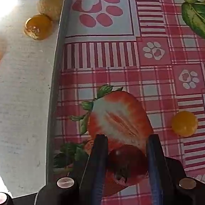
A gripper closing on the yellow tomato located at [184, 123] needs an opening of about 2.2 cm.
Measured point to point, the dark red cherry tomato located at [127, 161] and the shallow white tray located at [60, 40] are 10.5 cm apart.
